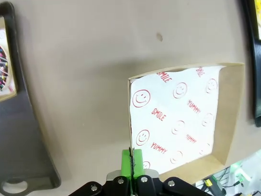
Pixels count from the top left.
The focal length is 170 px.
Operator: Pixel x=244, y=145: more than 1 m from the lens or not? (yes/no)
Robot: no
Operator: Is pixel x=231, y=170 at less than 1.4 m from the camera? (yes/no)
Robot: yes
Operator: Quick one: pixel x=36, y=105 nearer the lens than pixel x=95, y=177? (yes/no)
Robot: yes
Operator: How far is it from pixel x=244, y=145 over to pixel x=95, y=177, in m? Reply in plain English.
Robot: My estimate is 0.40 m.
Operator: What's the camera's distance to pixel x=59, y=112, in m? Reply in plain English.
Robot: About 0.31 m.
